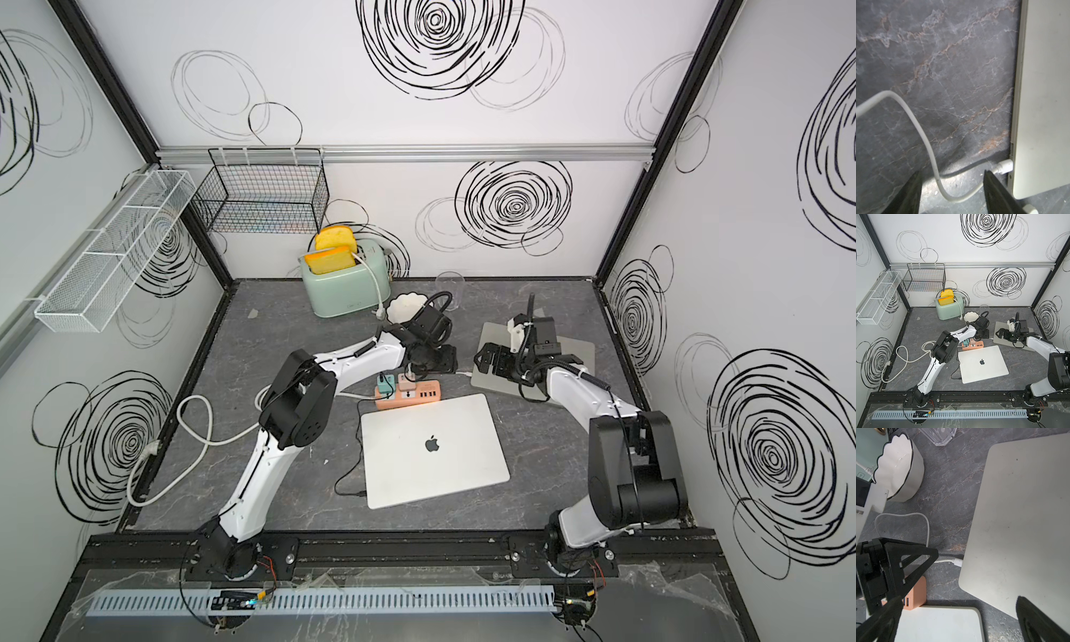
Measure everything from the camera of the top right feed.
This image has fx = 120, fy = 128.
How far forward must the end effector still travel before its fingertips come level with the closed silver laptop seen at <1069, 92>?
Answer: Looks like 7.6 cm.
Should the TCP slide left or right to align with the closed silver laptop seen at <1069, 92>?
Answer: Should be right.
